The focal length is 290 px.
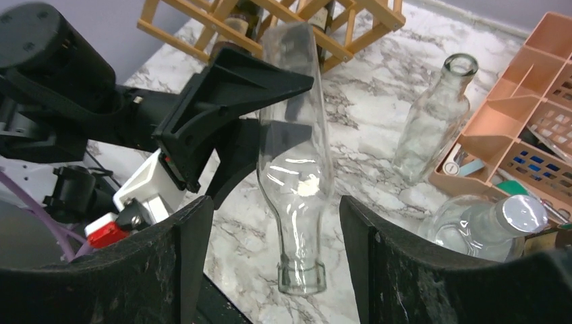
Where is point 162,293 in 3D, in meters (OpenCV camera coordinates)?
(-0.038, 0.040, 0.089)

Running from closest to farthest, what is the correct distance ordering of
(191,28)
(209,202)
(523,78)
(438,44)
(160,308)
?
(160,308) → (209,202) → (523,78) → (438,44) → (191,28)

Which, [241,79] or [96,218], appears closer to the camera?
[241,79]

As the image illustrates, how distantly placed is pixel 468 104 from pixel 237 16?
16.61 inches

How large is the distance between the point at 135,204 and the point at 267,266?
0.333 m

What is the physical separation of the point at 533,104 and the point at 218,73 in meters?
0.467

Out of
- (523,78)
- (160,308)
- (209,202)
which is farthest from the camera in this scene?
(523,78)

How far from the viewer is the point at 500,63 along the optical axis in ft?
1.808

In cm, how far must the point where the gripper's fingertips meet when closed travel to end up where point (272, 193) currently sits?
6.2

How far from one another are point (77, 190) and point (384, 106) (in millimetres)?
559

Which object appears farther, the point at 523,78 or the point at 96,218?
the point at 96,218

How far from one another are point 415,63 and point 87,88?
569 millimetres

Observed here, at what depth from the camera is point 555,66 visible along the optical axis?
0.447 m

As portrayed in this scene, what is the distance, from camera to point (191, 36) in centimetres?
74.6

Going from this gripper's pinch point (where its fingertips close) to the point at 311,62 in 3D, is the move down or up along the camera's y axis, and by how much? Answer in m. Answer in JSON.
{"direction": "up", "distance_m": 0.110}

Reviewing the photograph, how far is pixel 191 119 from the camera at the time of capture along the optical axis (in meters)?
0.198

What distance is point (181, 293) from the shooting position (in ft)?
0.340

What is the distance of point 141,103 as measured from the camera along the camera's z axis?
24.6 centimetres

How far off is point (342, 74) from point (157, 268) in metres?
0.587

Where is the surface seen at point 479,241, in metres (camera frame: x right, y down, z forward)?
(0.204, 0.082, 0.308)

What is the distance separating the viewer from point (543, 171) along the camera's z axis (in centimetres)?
41.7

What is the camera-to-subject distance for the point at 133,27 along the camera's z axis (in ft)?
2.332

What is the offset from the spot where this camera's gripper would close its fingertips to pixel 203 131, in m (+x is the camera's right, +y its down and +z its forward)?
(-0.055, -0.041, 0.059)

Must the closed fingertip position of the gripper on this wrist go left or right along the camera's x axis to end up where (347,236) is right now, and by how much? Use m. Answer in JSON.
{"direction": "right", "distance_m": 0.032}

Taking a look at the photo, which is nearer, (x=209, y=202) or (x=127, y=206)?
(x=209, y=202)

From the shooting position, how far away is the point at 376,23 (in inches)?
17.58

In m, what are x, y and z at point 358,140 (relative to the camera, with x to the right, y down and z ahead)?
(0.132, -0.043, 0.546)
